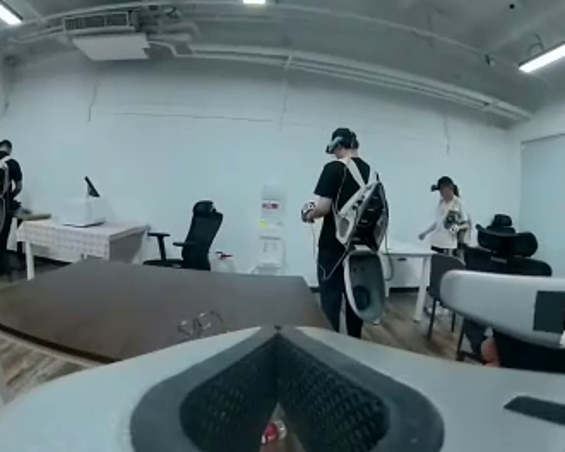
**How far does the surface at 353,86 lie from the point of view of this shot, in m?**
~3.135 m

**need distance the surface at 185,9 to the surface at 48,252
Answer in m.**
~3.719 m

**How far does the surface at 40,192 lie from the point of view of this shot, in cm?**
~276.2 cm

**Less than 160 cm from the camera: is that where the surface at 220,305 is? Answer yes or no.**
yes

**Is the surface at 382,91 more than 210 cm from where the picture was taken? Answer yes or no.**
yes

